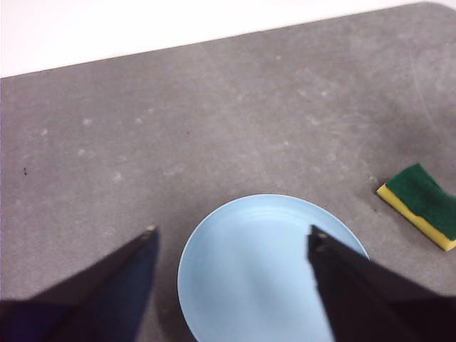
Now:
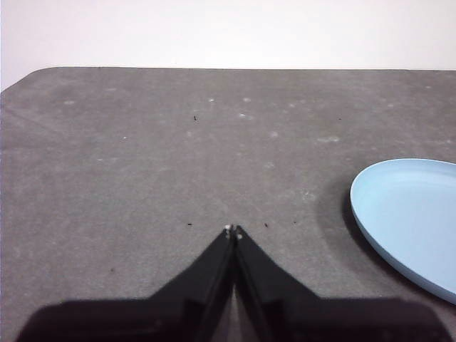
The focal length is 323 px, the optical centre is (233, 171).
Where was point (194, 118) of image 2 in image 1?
[24, 171]
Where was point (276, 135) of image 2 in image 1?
[120, 177]
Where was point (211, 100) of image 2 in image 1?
[45, 131]
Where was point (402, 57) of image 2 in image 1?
[255, 18]
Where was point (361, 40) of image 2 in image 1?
[208, 8]
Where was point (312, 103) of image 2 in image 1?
[160, 112]
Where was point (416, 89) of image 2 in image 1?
[266, 64]
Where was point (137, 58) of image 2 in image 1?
out of view
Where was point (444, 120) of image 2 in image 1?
[286, 110]
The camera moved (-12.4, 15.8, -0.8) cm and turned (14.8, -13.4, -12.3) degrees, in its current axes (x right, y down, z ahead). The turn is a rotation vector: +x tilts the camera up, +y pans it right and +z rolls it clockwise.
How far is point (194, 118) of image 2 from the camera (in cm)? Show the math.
Same point in image 1: (24, 171)
Lens distortion: small
With the camera's turn undone = (24, 171) rotated by (-14.8, 13.4, 12.3) degrees = (112, 218)
Parallax in y = 218 - 118 = 100 px
Pixels from centre = 218 - 171 = 47 px
Depth = (focal length * move down - pixels from centre * move ahead) / parallax = (323 * 15.8 - 47 * (-0.8)) / 100 = (5103.4 - (-37.6)) / 100 = 5141 / 100 = 51.4 cm
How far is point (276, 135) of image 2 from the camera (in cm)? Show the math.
Same point in image 1: (120, 177)
Lens distortion: small
With the camera's turn undone = (120, 177) rotated by (-14.8, 13.4, 12.3) degrees = (190, 244)
Parallax in y = 244 - 135 = 109 px
Pixels from centre = 244 - 171 = 73 px
Depth = (focal length * move down - pixels from centre * move ahead) / parallax = (323 * 15.8 - 73 * (-0.8)) / 109 = (5103.4 - (-58.4)) / 109 = 5161.8 / 109 = 47.4 cm
